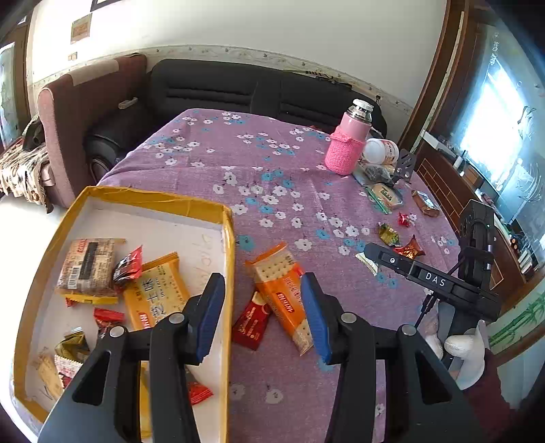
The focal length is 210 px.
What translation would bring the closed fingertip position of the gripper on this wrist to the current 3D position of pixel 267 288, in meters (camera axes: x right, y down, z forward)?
(0.007, 0.036, 0.092)

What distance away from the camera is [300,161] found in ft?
1.593

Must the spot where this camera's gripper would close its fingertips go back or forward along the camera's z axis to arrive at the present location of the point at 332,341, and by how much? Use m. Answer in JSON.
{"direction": "back", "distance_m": 0.063}

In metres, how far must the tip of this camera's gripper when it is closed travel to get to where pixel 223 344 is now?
0.088

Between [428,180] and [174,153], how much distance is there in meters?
1.443

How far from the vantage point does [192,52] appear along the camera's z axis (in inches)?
46.39

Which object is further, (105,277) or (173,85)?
(173,85)

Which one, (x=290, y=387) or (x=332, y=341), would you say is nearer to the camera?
(x=332, y=341)

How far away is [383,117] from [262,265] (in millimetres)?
1899

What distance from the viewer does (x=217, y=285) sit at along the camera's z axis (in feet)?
0.342

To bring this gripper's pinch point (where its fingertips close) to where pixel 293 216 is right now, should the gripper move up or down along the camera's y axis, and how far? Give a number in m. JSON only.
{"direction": "up", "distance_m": 0.046}

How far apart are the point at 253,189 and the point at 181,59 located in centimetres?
158.2

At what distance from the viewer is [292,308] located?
0.695 ft

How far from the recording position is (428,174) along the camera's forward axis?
1.047 meters

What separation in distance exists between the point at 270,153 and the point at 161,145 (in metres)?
0.254

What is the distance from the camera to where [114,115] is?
991 mm

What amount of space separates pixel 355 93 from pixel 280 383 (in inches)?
68.40

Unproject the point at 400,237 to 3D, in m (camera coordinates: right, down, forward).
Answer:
(0.289, 0.028, 0.370)

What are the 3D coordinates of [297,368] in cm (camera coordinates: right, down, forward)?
(3.9, 15.8, 18.7)

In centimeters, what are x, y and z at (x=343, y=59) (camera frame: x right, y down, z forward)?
(63.8, -128.8, 118.0)

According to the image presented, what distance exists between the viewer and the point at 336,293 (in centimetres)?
26.3

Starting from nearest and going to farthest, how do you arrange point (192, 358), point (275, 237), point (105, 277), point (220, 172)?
1. point (192, 358)
2. point (105, 277)
3. point (275, 237)
4. point (220, 172)

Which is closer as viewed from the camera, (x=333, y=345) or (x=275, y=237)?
(x=333, y=345)

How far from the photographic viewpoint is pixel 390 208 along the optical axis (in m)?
0.427

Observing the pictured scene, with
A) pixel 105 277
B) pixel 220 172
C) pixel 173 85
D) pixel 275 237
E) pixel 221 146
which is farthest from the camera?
pixel 173 85

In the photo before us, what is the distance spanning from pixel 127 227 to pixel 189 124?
379 millimetres

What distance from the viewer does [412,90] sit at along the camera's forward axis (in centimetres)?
123.1
